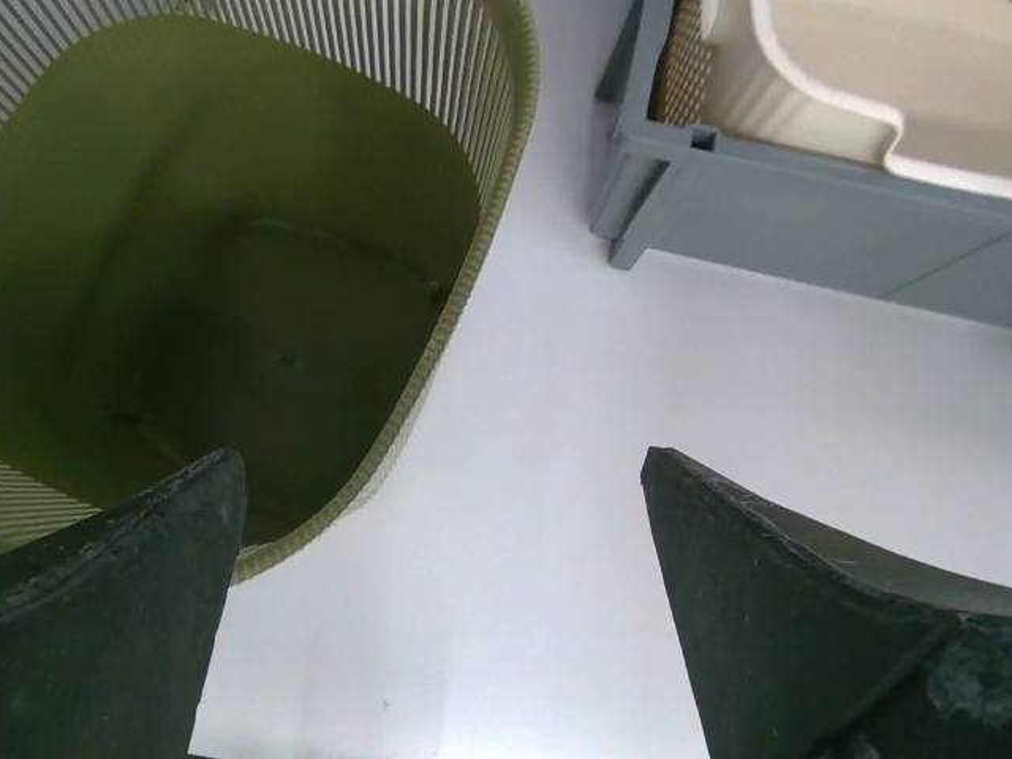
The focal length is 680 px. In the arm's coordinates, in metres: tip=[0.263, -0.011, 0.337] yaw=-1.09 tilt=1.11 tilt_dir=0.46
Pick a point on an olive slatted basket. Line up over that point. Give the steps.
Olive slatted basket: pixel (174, 302)
Going straight down, the gripper lands at: (438, 517)
Error right in the picture: about -0.184 m
Error up in the picture: about 0.148 m
Picture right, in the arm's axes = (cos(yaw), sin(yaw)) = (cos(-1.09), sin(-1.09)) = (0.462, -0.887)
Picture up, in the arm's axes = (-sin(yaw), cos(yaw)) = (0.887, 0.462)
Move = error right * picture right + error up * picture up = -0.184 * (0.462, -0.887) + 0.148 * (0.887, 0.462) = (0.046, 0.232) m
Goal = tip + move = (0.263, -0.011) + (0.046, 0.232) = (0.309, 0.221) m
Length of the move = sqrt(0.046^2 + 0.232^2) = 0.237 m
Lined up before the move (within 0.02 m)? 0.237 >= 0.02, so no
